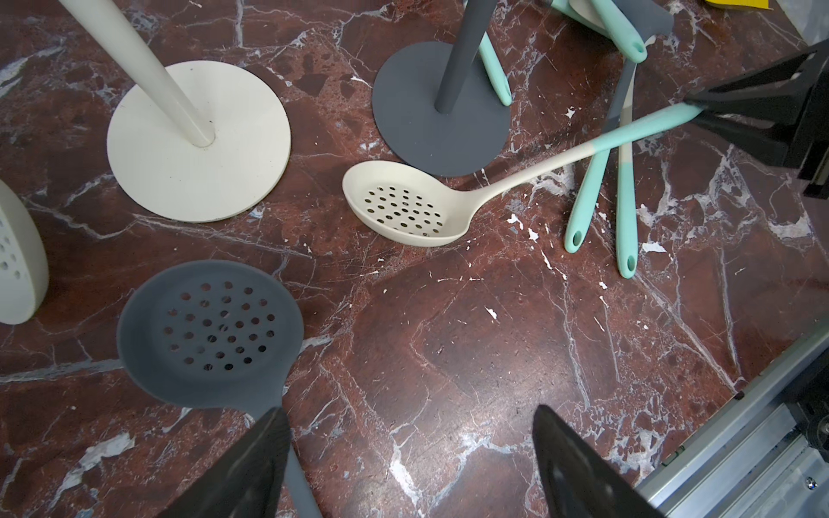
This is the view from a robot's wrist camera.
In the end effector's frame, what displacement reaches the cream skimmer near (404, 201)? (in m) Reply in plain English.
That's 0.007 meters to the left, 0.019 meters up and 0.169 meters forward.
